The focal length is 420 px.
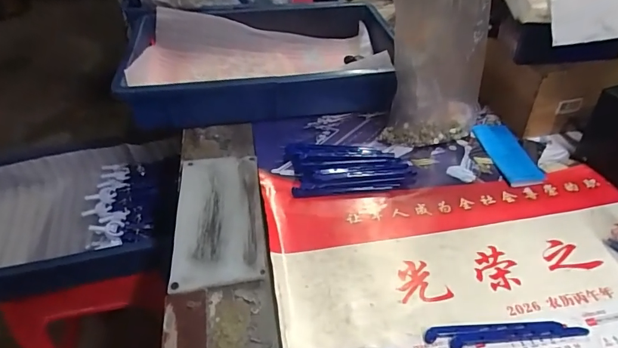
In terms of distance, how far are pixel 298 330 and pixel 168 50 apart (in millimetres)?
630

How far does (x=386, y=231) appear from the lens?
18.32 inches

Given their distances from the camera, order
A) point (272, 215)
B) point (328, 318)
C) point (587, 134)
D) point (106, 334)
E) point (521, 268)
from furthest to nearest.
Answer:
point (106, 334)
point (587, 134)
point (272, 215)
point (521, 268)
point (328, 318)

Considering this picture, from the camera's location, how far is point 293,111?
63.7cm

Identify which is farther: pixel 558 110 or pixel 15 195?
pixel 15 195

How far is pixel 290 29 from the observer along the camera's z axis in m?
0.85

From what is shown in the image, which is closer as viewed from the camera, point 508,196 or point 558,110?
point 508,196

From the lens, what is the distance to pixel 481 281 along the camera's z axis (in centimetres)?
41.5

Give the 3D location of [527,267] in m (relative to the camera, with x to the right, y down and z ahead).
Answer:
(0.224, 0.095, 0.426)

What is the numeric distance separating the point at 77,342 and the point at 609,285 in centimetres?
104.9

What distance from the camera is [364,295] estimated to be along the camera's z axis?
0.40m

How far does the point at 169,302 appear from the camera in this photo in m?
0.40

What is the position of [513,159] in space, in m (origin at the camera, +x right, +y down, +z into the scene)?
(0.276, -0.019, 0.563)

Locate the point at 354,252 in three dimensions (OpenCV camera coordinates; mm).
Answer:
(48, 83, 446)

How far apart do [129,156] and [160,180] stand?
4.16 inches

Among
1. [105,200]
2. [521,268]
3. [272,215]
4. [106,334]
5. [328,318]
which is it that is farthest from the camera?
[106,334]

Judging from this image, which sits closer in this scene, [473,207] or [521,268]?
[521,268]

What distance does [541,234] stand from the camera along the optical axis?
0.46 metres

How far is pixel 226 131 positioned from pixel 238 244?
233mm

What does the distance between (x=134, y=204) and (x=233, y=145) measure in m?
0.22

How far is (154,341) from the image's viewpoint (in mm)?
1025

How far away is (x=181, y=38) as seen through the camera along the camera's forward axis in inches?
31.73
